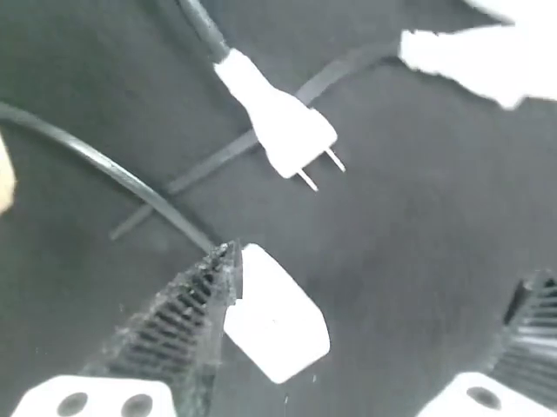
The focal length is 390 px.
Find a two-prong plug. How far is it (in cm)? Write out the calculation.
Position in the image: (283, 130)
Endpoints: (230, 50), (313, 160)
Size in the image = sqrt((313 - 230)^2 + (160 - 50)^2) = 138 px
Actual size ≈ 4.9 cm
Distance = focal length * actual size / size in the image = 390 * 4.9 / 138 = 13.8 cm
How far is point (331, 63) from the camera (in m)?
0.139
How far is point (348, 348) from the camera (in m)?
0.191
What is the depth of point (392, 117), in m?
0.149
